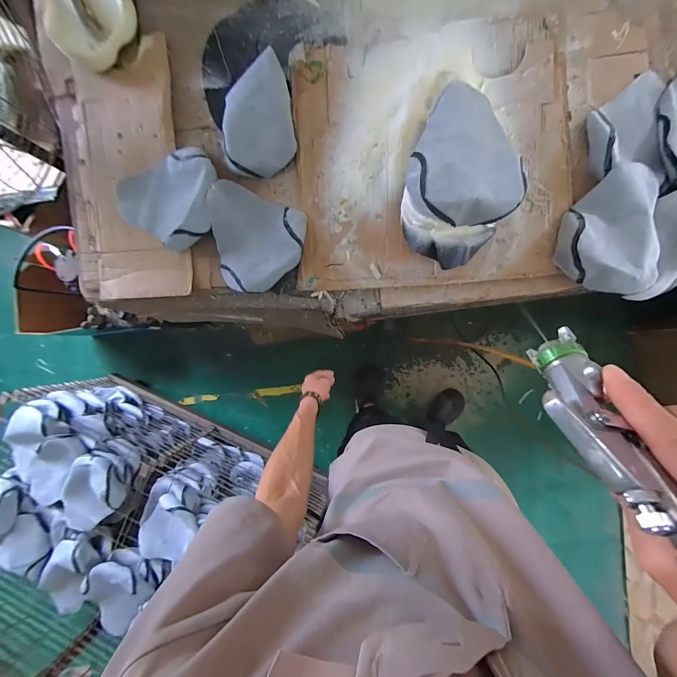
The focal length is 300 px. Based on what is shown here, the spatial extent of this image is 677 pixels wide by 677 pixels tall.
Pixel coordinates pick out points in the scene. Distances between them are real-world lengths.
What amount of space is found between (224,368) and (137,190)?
107.8 cm

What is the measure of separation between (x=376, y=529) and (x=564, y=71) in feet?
3.12

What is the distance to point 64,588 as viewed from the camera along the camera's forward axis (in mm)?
1137

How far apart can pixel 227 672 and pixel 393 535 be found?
6.64 inches

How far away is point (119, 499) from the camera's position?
1.12 m

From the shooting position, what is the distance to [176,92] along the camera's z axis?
2.392 feet

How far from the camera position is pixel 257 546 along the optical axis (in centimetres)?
28.2

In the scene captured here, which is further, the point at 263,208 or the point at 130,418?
the point at 130,418

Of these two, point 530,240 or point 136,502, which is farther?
point 136,502

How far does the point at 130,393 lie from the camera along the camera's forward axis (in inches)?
56.24

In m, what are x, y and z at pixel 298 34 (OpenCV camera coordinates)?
(-0.095, -0.712, 0.711)

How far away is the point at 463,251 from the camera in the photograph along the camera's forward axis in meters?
0.61

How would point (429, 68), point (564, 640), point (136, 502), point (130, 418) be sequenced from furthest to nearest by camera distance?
point (130, 418)
point (136, 502)
point (429, 68)
point (564, 640)

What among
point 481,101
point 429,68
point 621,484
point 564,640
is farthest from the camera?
point 429,68

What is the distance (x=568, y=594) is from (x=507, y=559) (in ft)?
0.17

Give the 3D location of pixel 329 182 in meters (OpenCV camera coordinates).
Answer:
(-0.022, -0.363, 0.705)

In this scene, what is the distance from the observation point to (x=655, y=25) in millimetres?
674

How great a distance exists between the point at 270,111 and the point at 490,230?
53.0 centimetres

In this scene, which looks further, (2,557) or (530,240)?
(2,557)

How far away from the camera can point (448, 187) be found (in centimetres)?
51.3

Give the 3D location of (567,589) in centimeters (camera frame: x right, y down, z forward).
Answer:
(21.9, 24.0, 29.0)

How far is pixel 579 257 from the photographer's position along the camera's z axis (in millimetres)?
574

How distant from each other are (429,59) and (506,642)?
947mm
